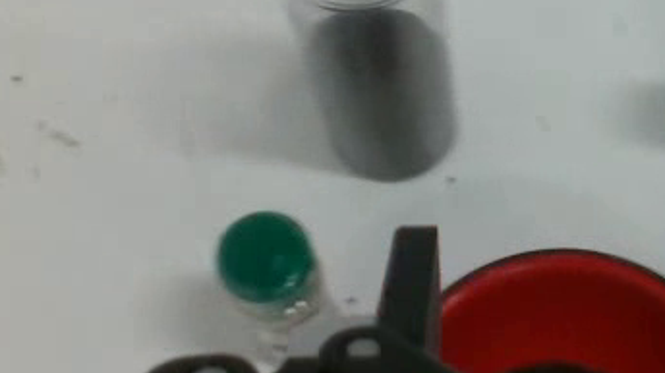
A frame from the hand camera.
To fit around the green cap at (265, 261), the fingers should spread four centimetres.
Along the camera's viewing axis, the red bowl is fifty-one centimetres out.
Along the camera's viewing axis, the green cap at (265, 261) is forty-four centimetres out.
